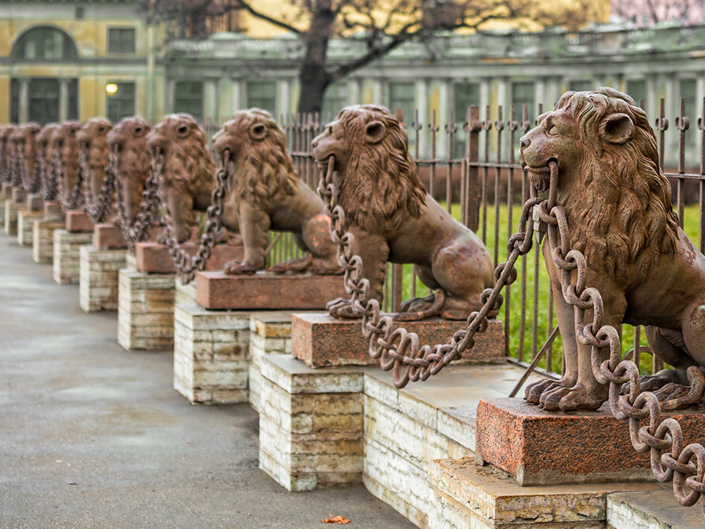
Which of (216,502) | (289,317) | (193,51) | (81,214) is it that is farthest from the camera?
(193,51)

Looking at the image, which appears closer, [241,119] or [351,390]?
[351,390]

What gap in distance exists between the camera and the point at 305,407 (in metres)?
6.37

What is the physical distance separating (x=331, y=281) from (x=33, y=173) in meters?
15.3

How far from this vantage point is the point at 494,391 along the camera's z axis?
5.78 m

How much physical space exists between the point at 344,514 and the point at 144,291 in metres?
5.34

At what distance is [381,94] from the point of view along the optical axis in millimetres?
57268

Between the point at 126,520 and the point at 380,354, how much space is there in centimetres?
150

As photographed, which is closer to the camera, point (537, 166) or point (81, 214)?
point (537, 166)

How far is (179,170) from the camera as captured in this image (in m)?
10.4

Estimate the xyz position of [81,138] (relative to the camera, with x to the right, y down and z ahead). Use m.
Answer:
(-3.47, -1.62, 15.40)

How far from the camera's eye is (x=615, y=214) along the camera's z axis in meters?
4.14

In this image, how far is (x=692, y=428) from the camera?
4.19 m

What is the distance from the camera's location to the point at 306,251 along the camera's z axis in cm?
865

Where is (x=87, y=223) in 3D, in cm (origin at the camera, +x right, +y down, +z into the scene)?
(-365, -57, 1654)

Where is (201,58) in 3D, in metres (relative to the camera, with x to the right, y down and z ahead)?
(-7.65, -10.39, 60.34)

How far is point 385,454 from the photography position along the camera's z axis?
6103 mm

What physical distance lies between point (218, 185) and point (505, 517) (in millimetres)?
5095

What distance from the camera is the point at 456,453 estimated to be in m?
5.14

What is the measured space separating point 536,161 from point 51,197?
16.6 meters

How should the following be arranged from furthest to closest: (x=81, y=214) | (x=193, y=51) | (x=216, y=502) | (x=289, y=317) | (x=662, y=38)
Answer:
(x=193, y=51) → (x=662, y=38) → (x=81, y=214) → (x=289, y=317) → (x=216, y=502)

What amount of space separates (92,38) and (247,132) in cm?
5634

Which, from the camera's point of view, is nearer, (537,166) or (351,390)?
(537,166)
